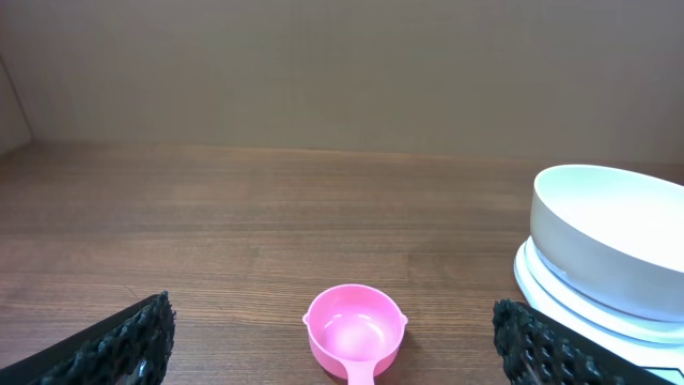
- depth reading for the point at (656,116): 592 millimeters
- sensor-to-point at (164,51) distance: 541 millimeters
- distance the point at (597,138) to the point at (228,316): 671 millimeters
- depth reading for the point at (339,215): 445 millimeters
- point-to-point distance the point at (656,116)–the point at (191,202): 768 millimeters
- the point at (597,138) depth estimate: 615 millimeters
